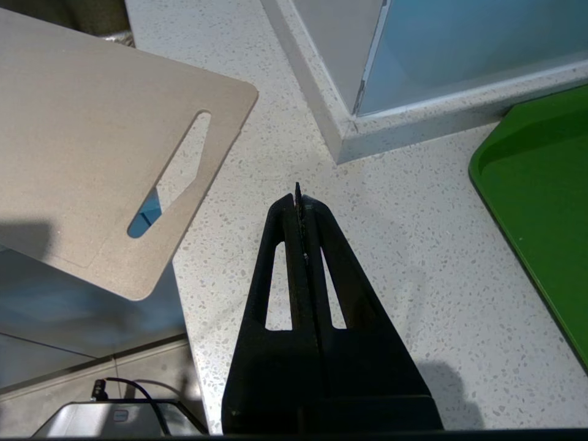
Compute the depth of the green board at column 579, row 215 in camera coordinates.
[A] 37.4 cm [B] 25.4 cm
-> A
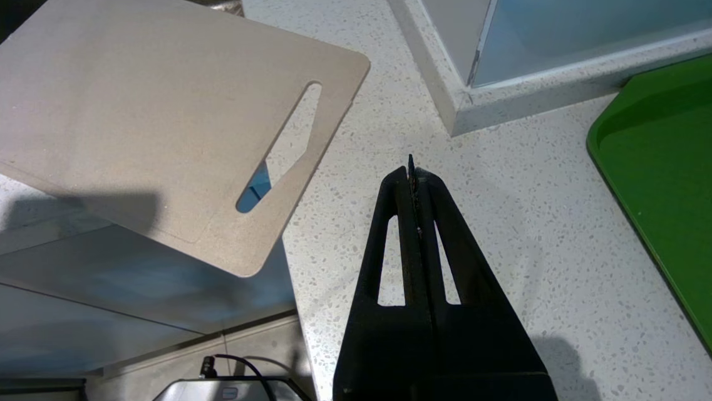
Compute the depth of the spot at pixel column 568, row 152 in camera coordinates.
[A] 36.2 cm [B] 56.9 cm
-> A
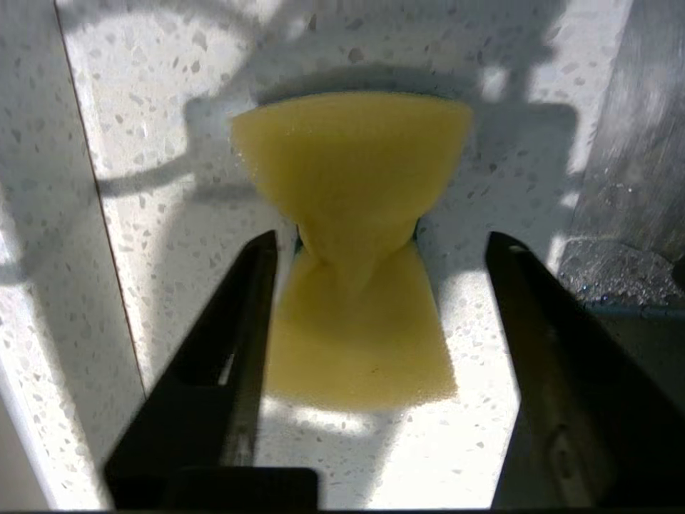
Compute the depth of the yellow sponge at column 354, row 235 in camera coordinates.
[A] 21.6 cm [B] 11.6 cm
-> B
